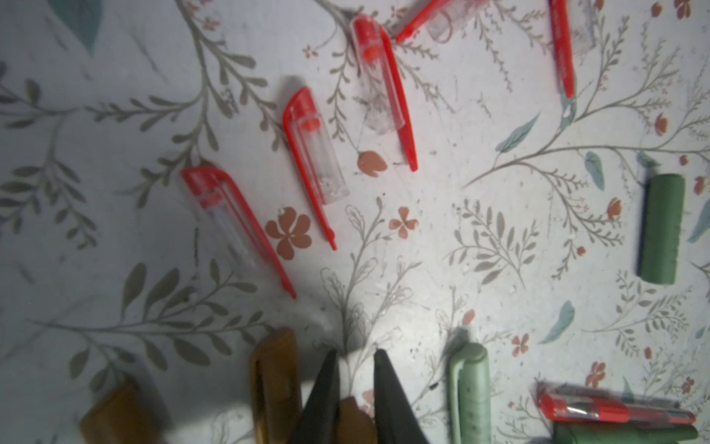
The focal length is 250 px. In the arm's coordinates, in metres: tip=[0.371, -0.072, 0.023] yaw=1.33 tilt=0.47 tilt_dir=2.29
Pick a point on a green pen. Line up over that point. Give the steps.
Green pen: at (469, 373)
Going straight down, the gripper lands at: (349, 351)
Error right in the image ≈ 0.052 m
Error up in the image ≈ -0.014 m
Image right, in the arm's axes = (cos(yaw), sin(yaw)) = (cos(1.33), sin(1.33)) = (0.238, 0.971)
Image up, in the arm's axes = (-sin(yaw), cos(yaw)) = (-0.971, 0.238)
Move = error right * image right + error up * image up = 0.052 * (0.238, 0.971) + (-0.014) * (-0.971, 0.238) = (0.026, 0.047) m
Goal = tip + move = (0.371, -0.072) + (0.026, 0.047) = (0.397, -0.025) m
Length of the move = sqrt(0.026^2 + 0.047^2) = 0.054 m
Lined up to begin with (within 0.02 m)? 0.054 >= 0.02, so no
